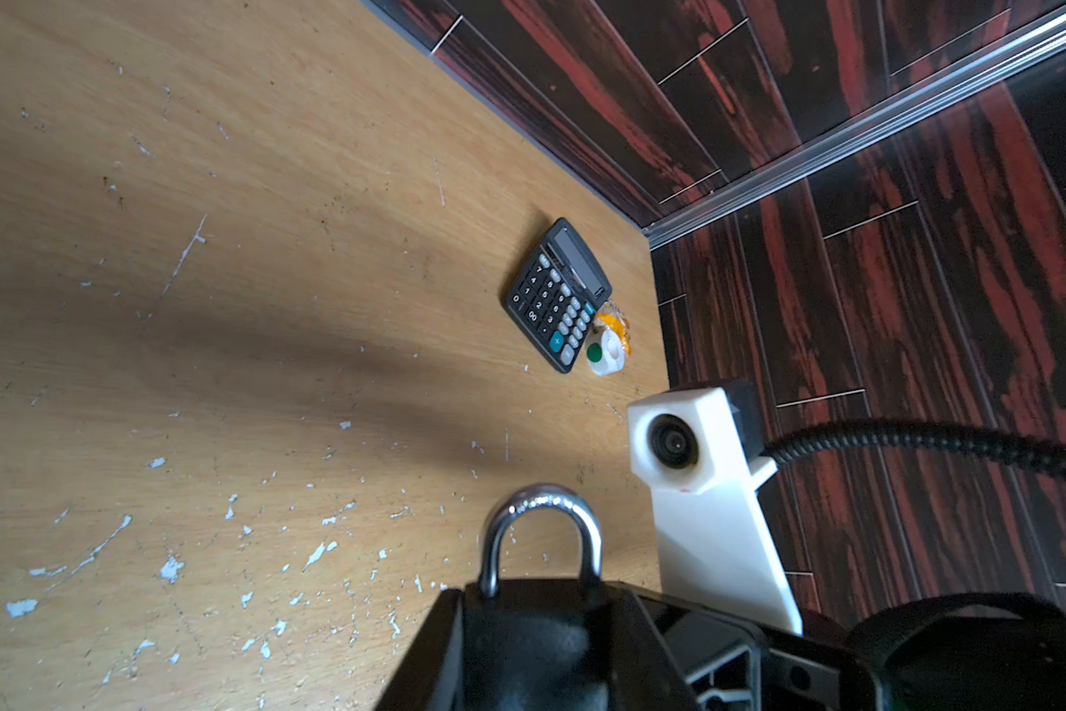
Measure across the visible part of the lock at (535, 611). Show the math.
Actual size ≈ 2.9 cm
Edge pixels: (464, 610), (609, 613)
Apparent size = √((609 - 464)² + (613 - 610)²) = 145 px
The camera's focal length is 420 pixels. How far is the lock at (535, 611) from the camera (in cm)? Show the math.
Distance = focal length · actual size / apparent size = 420 · 2.9 / 145 = 8.4 cm
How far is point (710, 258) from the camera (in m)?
0.770
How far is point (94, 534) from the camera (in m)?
0.204
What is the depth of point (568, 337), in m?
0.504
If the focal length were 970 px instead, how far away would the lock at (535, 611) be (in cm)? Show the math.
Distance = focal length · actual size / apparent size = 970 · 2.9 / 145 = 19.4 cm
